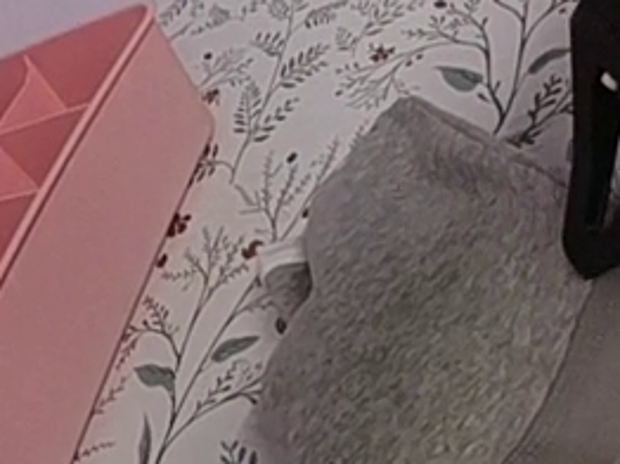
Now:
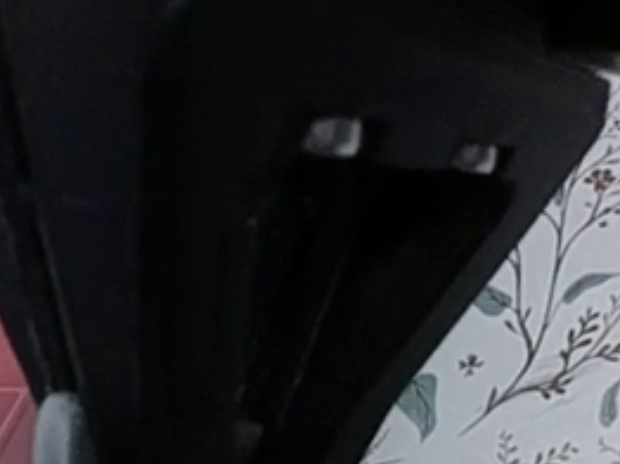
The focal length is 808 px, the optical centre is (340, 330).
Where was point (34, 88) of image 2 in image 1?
moved
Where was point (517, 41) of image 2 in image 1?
moved
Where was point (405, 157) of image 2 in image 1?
moved
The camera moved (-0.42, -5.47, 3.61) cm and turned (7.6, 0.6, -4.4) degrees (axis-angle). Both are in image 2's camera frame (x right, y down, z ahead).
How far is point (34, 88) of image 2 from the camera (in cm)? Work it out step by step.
In image 1: it moved, so can't triangulate
Depth by eye ~ 5.3 cm
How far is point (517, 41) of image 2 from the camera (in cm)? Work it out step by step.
In image 1: it moved, so can't triangulate
Depth by eye ~ 6.6 cm
